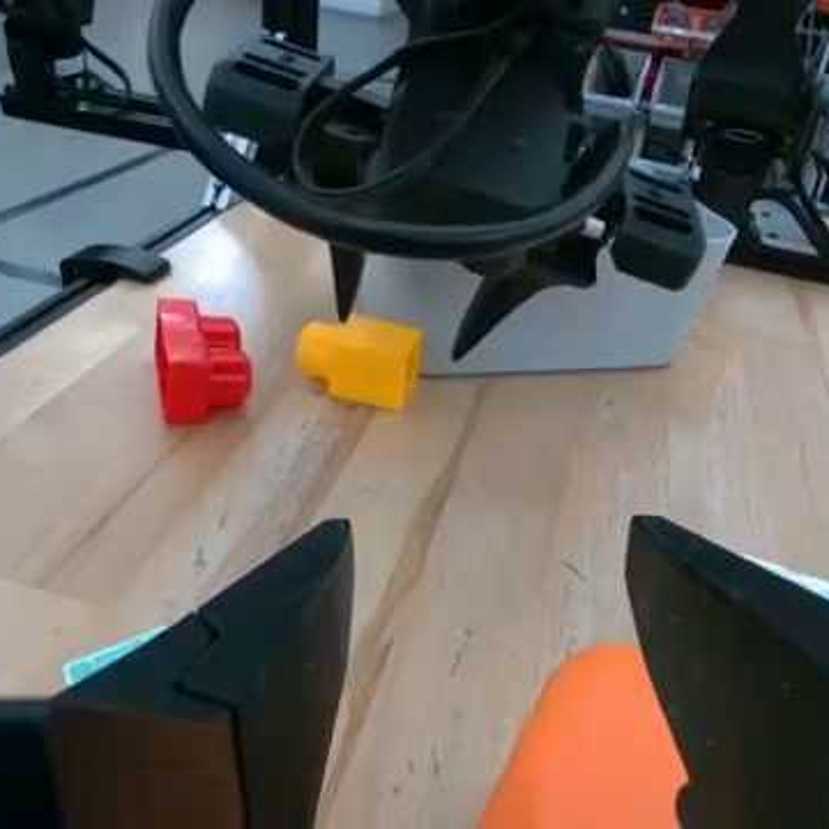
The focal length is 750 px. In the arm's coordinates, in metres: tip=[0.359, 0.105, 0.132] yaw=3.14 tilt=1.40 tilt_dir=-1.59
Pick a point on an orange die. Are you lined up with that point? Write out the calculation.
Orange die: pixel (602, 738)
Spot straight below the gripper: below the picture
Offset right in the picture ~ 0.030 m
Offset up in the picture ~ 0.007 m
Picture right, in the arm's axes = (cos(yaw), sin(yaw)) = (cos(3.14), sin(3.14)) = (-1.000, 0.002)
Picture up, in the arm's axes = (-sin(yaw), cos(yaw)) = (-0.002, -1.000)
Move = offset right * picture right + offset up * picture up = 0.030 * (-1.000, 0.002) + 0.007 * (-0.002, -1.000) = (-0.030, -0.007) m
Target = tip + move = (0.359, 0.105) + (-0.030, -0.007) = (0.329, 0.098) m
Length of the move = sqrt((-0.030)**2 + (-0.007)**2) = 0.031 m
Lined up (within 0.02 m)? 0.031 >= 0.02, so no
